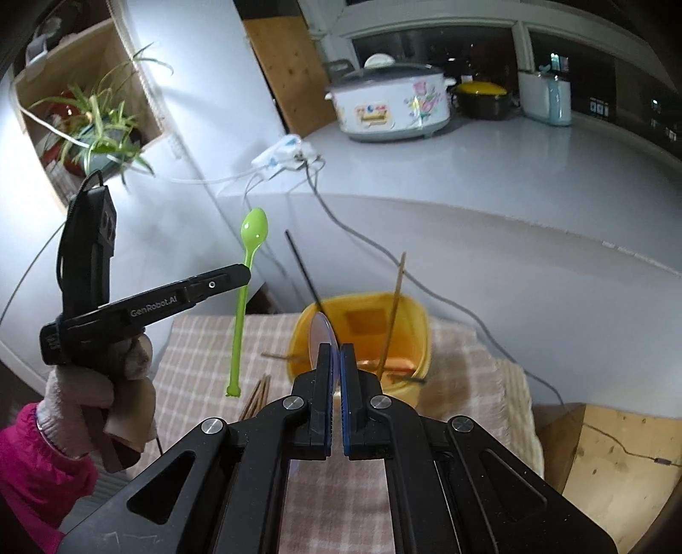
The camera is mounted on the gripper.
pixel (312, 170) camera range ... 0.472 m
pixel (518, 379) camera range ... 0.281 m
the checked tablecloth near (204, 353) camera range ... 0.474 m
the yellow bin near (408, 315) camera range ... 0.280 m
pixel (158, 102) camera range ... 0.363 m
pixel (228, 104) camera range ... 0.505 m
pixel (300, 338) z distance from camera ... 0.284 m
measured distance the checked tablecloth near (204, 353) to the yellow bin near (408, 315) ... 0.412 m
